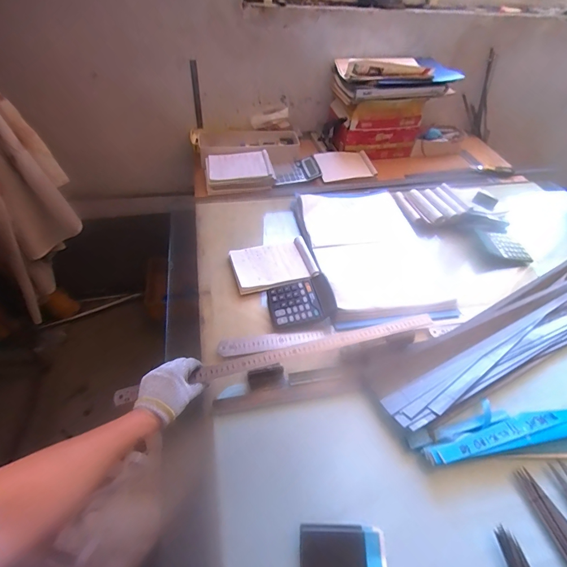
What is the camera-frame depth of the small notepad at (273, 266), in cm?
85.1
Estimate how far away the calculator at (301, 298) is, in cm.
77.1
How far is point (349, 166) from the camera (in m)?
1.18
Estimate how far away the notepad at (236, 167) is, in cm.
110.8
